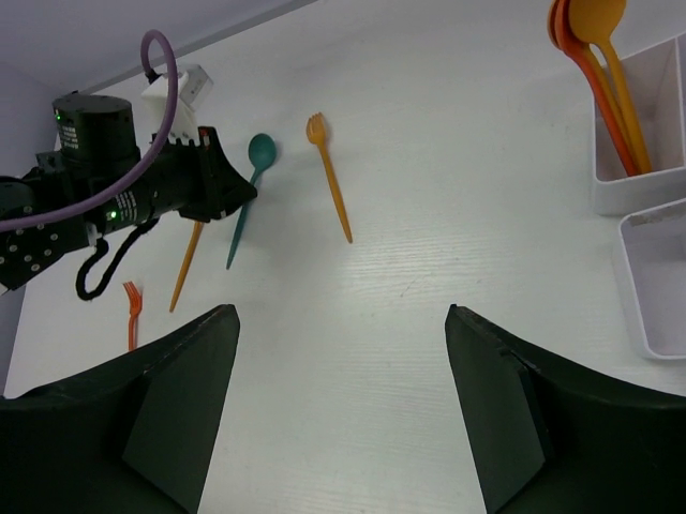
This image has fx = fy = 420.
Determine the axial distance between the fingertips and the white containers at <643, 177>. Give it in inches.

About 5.2 in, forward only.

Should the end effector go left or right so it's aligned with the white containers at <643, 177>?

I'm going with right.

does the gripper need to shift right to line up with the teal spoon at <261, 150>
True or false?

False

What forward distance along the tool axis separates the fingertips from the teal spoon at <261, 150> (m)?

Around 0.368 m to go.

